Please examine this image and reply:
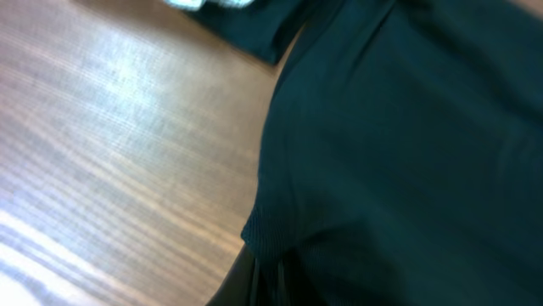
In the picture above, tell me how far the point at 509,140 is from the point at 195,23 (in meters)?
0.34

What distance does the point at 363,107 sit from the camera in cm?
26.2

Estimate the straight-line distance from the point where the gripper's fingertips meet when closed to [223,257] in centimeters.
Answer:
14.7

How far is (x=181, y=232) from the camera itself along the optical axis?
222 mm

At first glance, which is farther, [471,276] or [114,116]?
[471,276]

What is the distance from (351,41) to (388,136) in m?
0.10

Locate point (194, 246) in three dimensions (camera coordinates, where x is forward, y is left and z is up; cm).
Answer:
(22.3, 6.3, -7.5)

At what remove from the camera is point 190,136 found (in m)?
0.23

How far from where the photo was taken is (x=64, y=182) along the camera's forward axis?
0.683ft

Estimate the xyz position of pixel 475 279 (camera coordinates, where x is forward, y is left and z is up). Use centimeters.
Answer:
(27.3, -20.4, -12.6)

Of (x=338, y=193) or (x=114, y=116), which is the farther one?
(x=338, y=193)

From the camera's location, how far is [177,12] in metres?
0.23

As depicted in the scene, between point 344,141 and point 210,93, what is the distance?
12.8 centimetres

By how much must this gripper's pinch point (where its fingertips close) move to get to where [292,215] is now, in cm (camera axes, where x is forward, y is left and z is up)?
(15.1, -1.9, -2.1)

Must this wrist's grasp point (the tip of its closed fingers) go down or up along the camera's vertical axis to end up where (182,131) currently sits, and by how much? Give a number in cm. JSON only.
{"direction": "up", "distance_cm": 5.2}

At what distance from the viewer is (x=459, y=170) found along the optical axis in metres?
0.28

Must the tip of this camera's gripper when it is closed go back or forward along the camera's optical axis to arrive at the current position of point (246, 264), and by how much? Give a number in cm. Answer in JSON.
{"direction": "back", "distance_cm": 2.3}

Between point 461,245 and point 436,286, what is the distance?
0.160ft

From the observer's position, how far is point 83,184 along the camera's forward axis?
211mm

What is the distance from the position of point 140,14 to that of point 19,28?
3.49 inches

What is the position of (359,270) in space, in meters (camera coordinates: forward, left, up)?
(0.259, -0.082, -0.110)

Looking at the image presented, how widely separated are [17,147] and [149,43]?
0.13 m

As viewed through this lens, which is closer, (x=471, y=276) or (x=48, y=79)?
(x=48, y=79)

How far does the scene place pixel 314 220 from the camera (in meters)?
0.25

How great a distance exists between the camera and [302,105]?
0.25 meters
